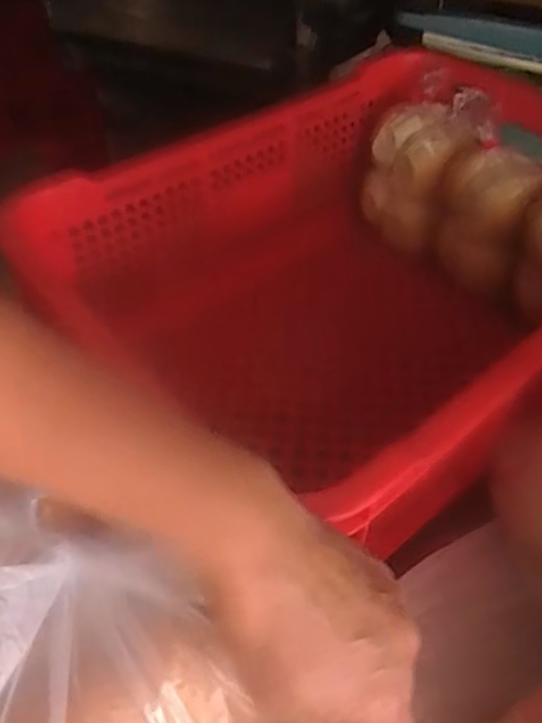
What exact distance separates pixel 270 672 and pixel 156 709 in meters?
0.065

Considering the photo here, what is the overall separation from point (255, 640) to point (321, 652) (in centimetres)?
2.4

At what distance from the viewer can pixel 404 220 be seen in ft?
2.313

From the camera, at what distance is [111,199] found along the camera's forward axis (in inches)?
21.31

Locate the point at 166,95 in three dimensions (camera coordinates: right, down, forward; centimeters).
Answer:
(-21.7, -55.2, 133.2)

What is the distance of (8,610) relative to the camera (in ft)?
0.846

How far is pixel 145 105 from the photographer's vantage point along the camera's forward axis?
1390 mm

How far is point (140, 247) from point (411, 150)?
0.291 meters

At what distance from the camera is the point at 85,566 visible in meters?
0.292

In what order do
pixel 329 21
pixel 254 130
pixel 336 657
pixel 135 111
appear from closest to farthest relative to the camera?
pixel 336 657
pixel 254 130
pixel 329 21
pixel 135 111

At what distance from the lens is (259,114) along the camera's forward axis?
1.949 ft

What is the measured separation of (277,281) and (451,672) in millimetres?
450

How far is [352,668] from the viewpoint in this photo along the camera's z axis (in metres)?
0.243

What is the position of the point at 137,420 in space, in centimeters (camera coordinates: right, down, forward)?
(-5.2, 2.3, 25.2)

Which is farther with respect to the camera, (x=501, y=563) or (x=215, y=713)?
(x=501, y=563)

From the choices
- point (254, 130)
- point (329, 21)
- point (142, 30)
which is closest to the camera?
point (254, 130)

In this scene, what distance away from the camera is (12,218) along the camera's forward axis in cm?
48.7

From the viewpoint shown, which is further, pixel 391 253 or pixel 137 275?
pixel 391 253

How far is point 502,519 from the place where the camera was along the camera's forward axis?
1.524 feet

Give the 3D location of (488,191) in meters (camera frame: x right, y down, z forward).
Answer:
(0.205, -0.160, 0.612)

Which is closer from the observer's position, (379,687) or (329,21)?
(379,687)

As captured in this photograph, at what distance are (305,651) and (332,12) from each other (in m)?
1.025

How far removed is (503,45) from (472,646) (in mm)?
727
